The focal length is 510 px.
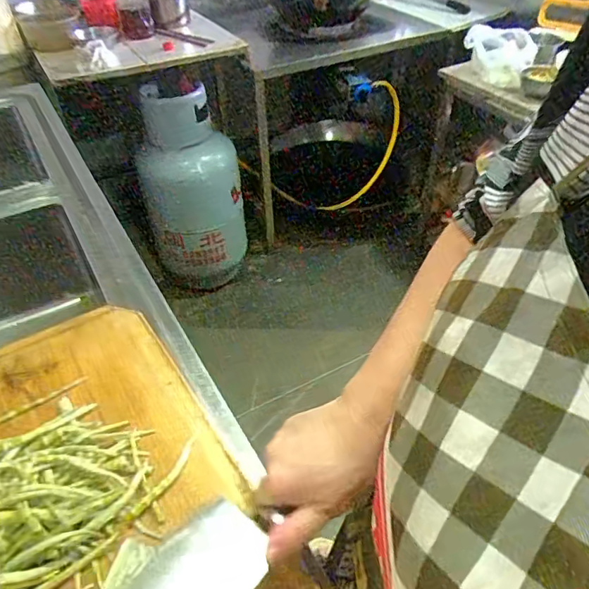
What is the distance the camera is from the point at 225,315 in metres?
1.893

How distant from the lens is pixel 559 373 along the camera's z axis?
19.8cm

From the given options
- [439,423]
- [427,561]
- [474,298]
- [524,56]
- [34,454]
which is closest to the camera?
[427,561]

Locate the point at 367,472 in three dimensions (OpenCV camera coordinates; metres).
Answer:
(0.052, 0.126, 0.357)

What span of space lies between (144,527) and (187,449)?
74 mm

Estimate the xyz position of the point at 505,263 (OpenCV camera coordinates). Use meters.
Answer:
(0.100, -0.015, 0.239)

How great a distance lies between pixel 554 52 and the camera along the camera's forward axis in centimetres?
151.8

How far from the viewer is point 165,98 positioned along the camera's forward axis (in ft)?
5.547

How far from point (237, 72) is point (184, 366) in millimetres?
1559

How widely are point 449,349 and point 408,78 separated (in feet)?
6.649

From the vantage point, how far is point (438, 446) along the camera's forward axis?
22.0cm

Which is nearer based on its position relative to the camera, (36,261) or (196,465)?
(196,465)

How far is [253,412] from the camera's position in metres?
1.470

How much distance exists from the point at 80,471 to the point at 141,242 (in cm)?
135.1

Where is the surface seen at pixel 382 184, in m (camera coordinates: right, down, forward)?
(0.341, -0.429, 1.968)

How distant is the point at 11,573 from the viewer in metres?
0.374

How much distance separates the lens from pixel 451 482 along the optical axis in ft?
0.684

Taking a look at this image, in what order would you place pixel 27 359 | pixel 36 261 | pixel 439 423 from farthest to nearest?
pixel 36 261
pixel 27 359
pixel 439 423

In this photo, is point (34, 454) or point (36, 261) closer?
point (34, 454)

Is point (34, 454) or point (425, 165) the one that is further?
point (425, 165)

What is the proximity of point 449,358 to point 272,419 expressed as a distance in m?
1.281

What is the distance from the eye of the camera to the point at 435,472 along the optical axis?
21.7cm

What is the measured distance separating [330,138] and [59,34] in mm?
1204
